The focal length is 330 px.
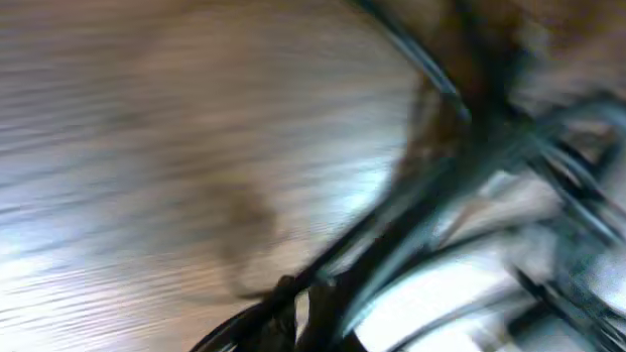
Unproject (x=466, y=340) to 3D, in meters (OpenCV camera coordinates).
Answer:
(0.080, 0.086, 0.170)

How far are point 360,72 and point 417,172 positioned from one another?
0.04 metres

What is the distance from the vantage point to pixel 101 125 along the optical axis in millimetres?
72

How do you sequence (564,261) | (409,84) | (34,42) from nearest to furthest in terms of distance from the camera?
(34,42)
(409,84)
(564,261)

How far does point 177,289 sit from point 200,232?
0.074 feet

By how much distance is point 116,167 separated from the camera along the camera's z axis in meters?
0.08

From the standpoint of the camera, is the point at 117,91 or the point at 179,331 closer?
the point at 117,91

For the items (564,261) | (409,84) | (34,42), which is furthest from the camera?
(564,261)

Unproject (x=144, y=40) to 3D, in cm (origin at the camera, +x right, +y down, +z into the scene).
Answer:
(-3.5, -2.8, 6.7)

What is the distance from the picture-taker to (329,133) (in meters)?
0.09

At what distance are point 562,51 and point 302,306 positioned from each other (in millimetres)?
118

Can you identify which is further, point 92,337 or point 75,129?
point 92,337

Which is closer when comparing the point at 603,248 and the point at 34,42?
the point at 34,42

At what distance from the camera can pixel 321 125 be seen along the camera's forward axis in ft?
0.29

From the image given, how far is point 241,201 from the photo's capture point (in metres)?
0.09

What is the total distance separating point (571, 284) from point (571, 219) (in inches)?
2.11

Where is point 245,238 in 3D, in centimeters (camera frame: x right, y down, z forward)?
(-2.0, 1.9, 9.8)

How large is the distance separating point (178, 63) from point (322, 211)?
57 millimetres

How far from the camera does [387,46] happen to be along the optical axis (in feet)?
0.27

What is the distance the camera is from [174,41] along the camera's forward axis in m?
0.07

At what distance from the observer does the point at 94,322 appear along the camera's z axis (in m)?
0.10

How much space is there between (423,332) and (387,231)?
72mm

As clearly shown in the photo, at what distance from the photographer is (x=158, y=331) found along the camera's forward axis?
0.346 feet
